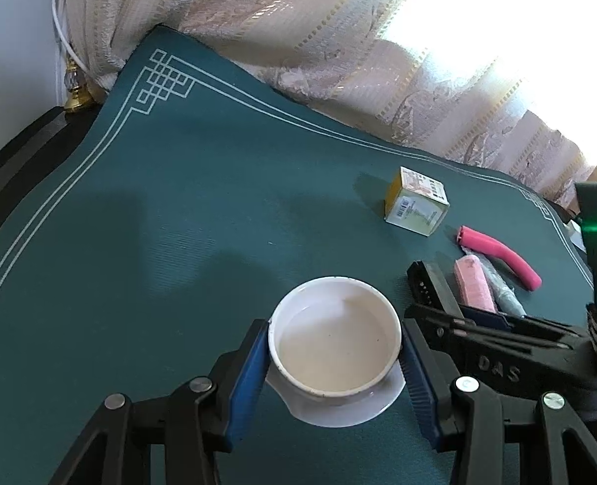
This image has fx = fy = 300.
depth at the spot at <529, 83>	33 centimeters
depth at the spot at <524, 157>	47 centimeters
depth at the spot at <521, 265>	26 centimeters
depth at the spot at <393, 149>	44 centimeters
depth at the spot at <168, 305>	18 centimeters
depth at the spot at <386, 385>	10 centimeters
